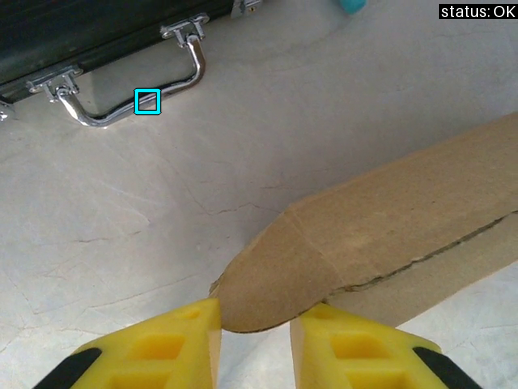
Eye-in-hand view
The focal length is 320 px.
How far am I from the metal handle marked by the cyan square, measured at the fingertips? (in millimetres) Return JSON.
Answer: {"answer_mm": 199}
